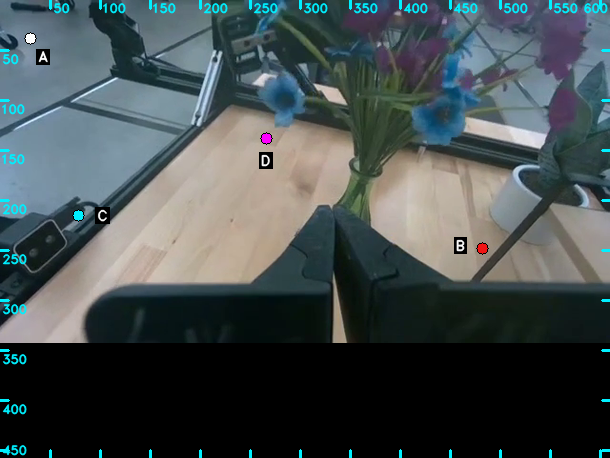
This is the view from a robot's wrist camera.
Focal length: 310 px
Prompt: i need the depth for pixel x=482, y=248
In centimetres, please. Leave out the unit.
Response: 43

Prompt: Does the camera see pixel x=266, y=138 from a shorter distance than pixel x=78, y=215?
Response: Nope

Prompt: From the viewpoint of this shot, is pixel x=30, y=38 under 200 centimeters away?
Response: Nope

